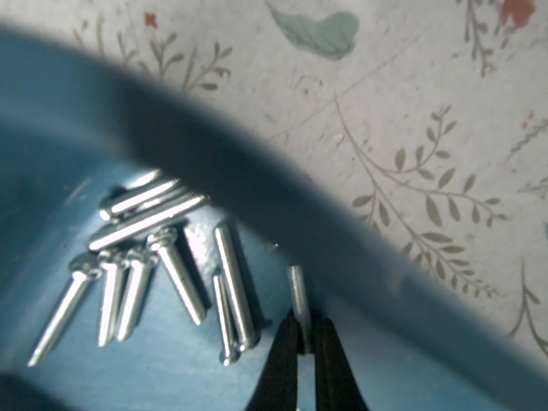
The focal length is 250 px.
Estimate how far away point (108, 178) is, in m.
0.076
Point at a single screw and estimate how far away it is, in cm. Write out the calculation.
Location: (297, 292)
Edges: (293, 265), (309, 354)
Apparent size = √((309 − 293)² + (354 − 265)²) = 90 px
Physical size ≈ 3.4 cm
Depth = focal length × physical size / apparent size = 250 × 3.4 / 90 = 9.4 cm
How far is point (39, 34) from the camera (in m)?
0.070
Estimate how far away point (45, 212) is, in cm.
7.6
